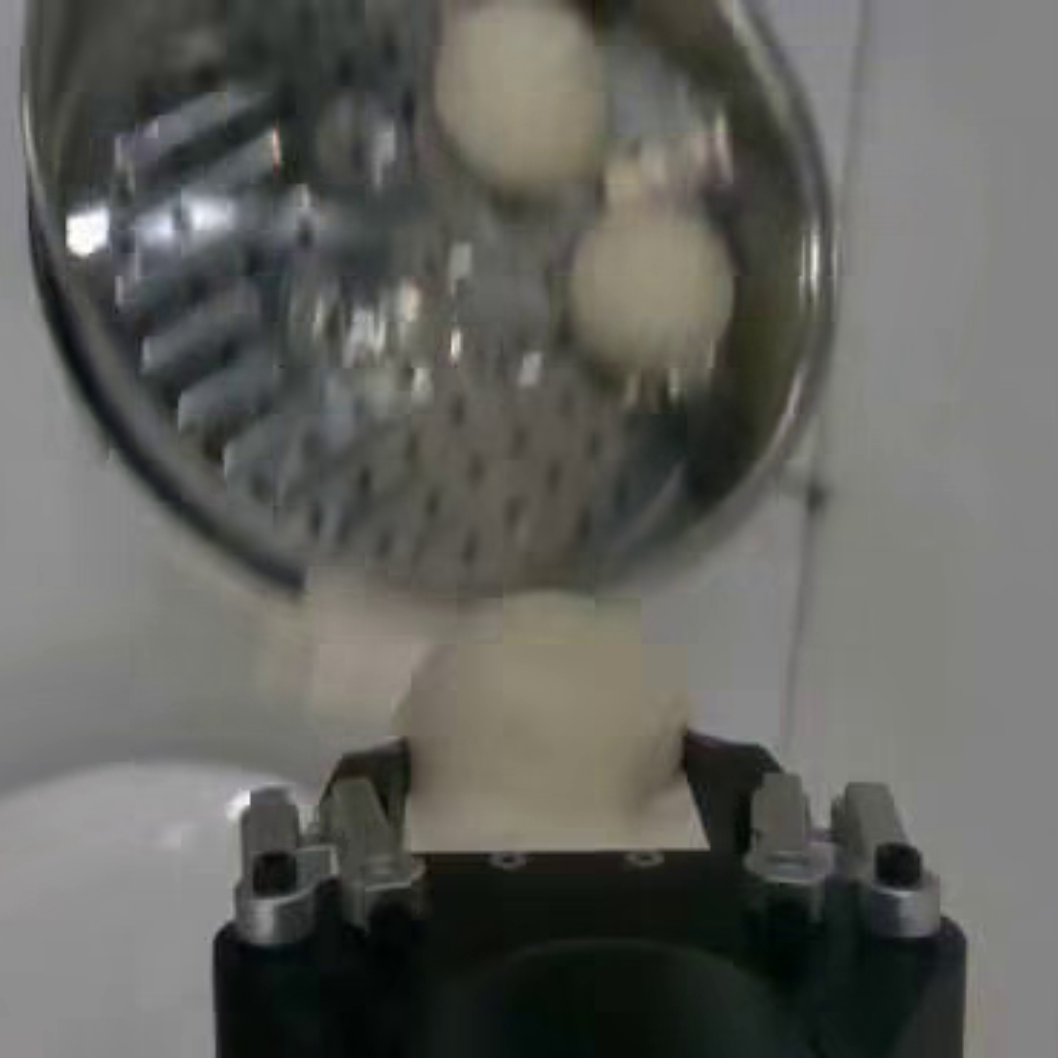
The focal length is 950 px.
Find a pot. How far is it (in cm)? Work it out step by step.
Location: (418, 291)
Edge pixels: (44, 300), (835, 300)
Size in pixels = 835 - 44 = 791 px
Real size: about 29.0 cm
Depth = focal length * real size / size in pixels = 950 * 29.0 / 791 = 34.8 cm
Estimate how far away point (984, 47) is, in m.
0.620
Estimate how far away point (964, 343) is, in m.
0.582
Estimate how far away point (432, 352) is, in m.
0.381
